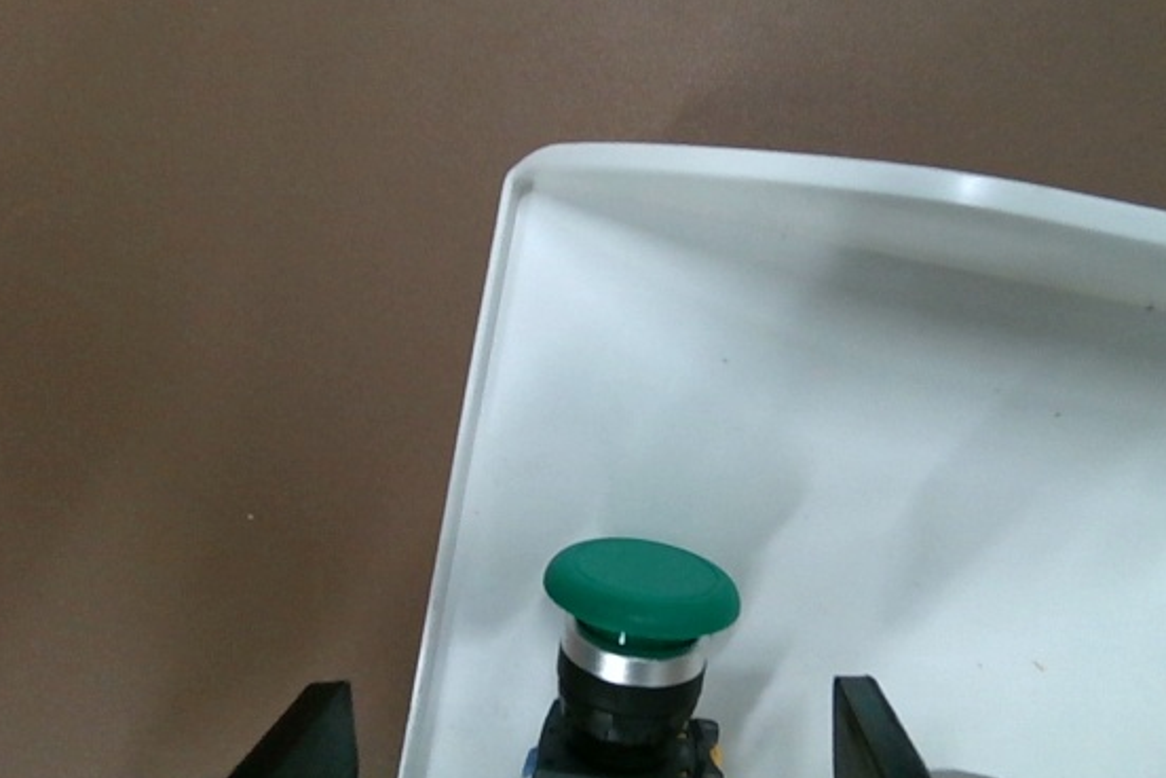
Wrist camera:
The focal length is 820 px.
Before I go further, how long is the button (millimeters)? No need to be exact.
Lengthwise, the button comes in at around 37 mm.
